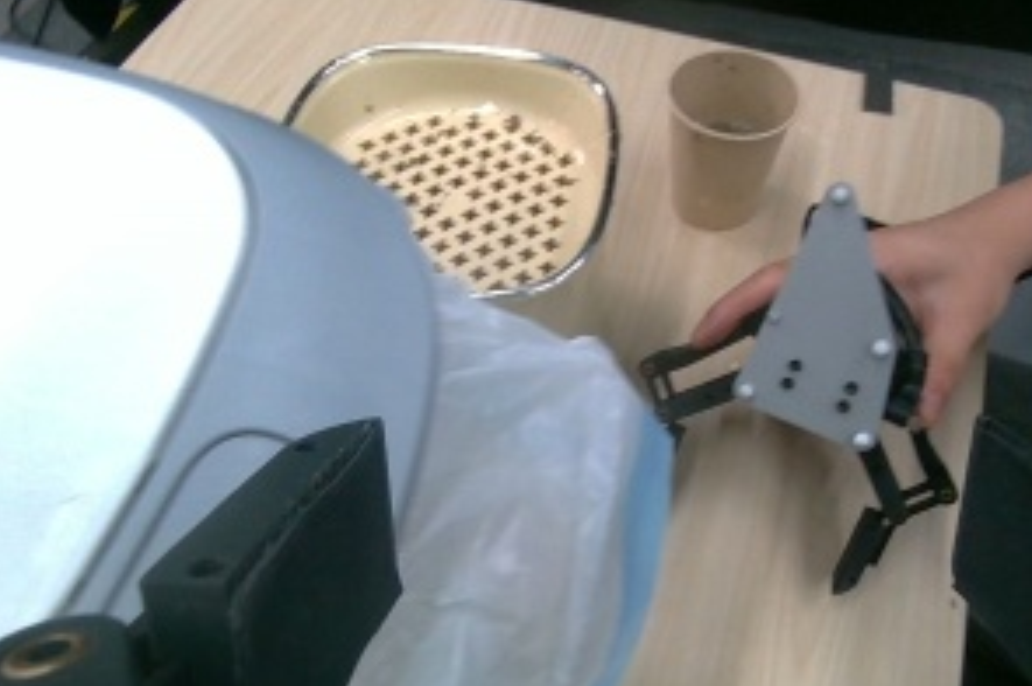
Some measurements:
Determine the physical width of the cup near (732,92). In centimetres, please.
I'd say 5.9 centimetres.
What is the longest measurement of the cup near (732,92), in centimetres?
Around 9.7 centimetres, longest side.
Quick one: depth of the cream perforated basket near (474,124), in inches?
14.5 inches from the camera.
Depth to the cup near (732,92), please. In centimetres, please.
Estimated at 44.2 centimetres.
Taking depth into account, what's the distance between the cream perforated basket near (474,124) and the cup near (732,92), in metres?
0.164 metres
